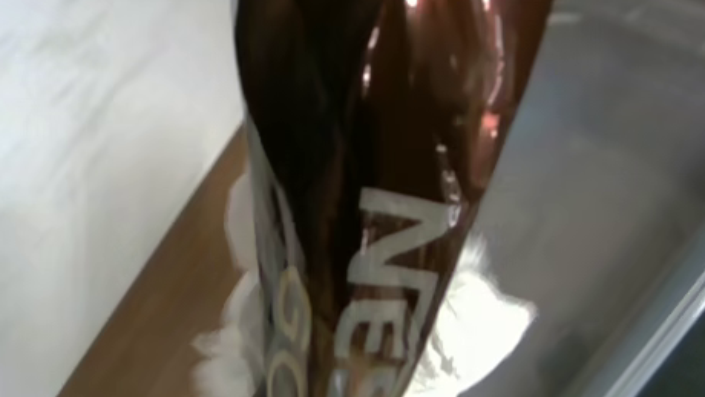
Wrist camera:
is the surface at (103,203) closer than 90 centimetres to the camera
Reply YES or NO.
YES
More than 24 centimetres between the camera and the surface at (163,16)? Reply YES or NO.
YES
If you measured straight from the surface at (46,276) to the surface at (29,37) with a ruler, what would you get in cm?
19.4 centimetres
